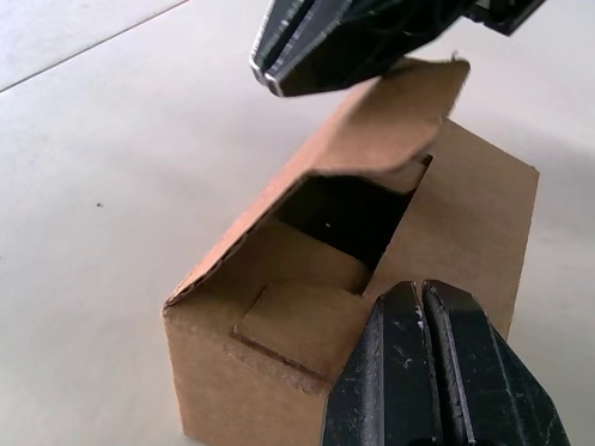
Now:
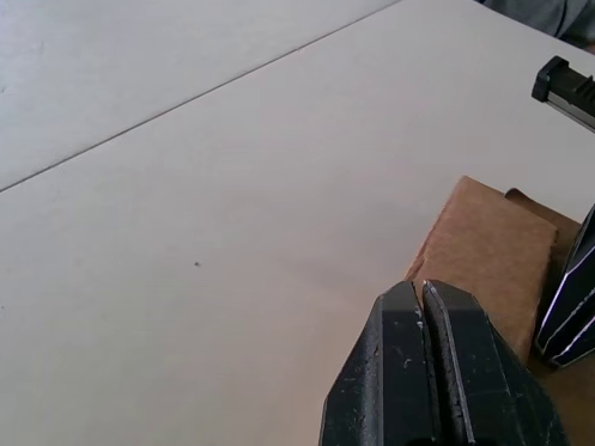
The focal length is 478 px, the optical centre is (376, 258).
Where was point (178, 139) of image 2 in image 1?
[86, 86]
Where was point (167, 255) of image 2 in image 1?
[73, 196]
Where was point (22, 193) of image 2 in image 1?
out of view
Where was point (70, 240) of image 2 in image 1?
out of view
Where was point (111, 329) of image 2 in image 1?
[16, 267]
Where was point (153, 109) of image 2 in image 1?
[58, 57]
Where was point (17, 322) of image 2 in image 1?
out of view
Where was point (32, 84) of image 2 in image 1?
out of view
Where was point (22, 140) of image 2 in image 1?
out of view
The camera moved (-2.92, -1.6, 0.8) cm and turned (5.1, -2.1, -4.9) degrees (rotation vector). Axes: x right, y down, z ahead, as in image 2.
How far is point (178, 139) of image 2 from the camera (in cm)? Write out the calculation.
Same point in image 1: (86, 86)
Lens distortion: small
Without the rotation = (86, 86) rotated by (-5.1, 2.1, 4.9) degrees = (130, 114)
Disparity in x = 130 − 178 = -48 px
Pixels from centre = 130 − 376 = -246 px
Depth = (focal length × move right − pixels from centre × move ahead) / disparity = (478 × (-2.92) − (-246) × 0.8) / (-48) = (-1395.76 − (-196.8)) / (-48) = -1198.96 / (-48) = 25.0 cm
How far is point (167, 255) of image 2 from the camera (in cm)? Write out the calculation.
Same point in image 1: (73, 196)
Lens distortion: small
Without the rotation = (73, 196) rotated by (-5.1, 2.1, 4.9) degrees = (104, 216)
Disparity in x = 104 − 167 = -63 px
Pixels from centre = 104 − 376 = -272 px
Depth = (focal length × move right − pixels from centre × move ahead) / disparity = (478 × (-2.92) − (-272) × 0.8) / (-63) = (-1395.76 − (-217.6)) / (-63) = -1178.16 / (-63) = 18.7 cm
